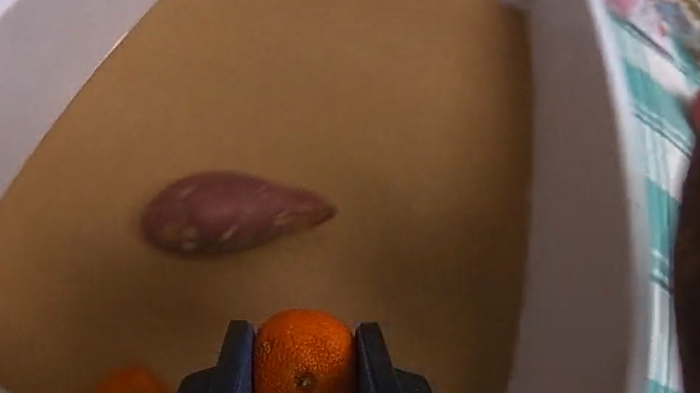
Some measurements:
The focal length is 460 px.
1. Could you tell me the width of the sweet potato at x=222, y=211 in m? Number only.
0.035
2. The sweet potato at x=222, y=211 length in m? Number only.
0.090
